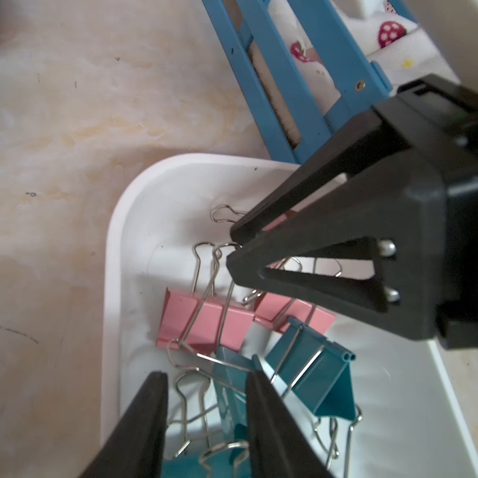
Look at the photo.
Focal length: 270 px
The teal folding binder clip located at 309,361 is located 8 cm from the end effector's fingertips.
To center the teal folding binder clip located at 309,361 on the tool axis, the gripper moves 6 cm right and 3 cm down.
